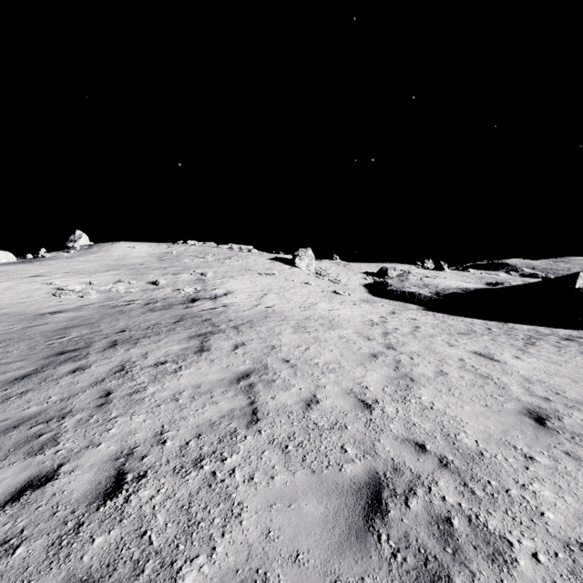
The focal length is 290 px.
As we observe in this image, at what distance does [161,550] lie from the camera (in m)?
2.78

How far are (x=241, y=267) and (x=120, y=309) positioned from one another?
20.7 metres

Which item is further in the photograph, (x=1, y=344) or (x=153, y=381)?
(x=1, y=344)

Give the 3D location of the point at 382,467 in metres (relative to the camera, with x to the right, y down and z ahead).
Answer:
(1.21, 2.34, 3.88)

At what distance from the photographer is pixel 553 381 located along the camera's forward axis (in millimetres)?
7512

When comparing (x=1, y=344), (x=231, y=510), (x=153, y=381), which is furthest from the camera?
(x=1, y=344)

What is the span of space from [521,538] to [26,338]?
1363 cm

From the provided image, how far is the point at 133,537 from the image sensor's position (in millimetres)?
2918

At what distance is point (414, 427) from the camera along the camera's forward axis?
4.86 metres

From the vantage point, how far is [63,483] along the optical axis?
143 inches

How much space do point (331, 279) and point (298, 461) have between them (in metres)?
33.8

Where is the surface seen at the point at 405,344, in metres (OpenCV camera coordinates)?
(4.18, 1.95, 10.66)

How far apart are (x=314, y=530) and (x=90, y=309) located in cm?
1711

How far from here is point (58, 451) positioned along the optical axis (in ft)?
13.9

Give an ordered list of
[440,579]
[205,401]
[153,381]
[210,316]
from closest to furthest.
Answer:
[440,579] < [205,401] < [153,381] < [210,316]

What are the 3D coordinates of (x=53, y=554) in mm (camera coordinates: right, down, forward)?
(-2270, 2504, 2777)

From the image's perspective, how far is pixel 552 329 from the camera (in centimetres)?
2241

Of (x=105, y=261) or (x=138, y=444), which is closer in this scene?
(x=138, y=444)

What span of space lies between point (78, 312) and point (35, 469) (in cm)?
1334

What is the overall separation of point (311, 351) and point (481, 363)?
202 inches

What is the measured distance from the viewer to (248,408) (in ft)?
17.8

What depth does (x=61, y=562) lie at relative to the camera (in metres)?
2.70

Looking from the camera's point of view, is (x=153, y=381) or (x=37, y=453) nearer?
(x=37, y=453)
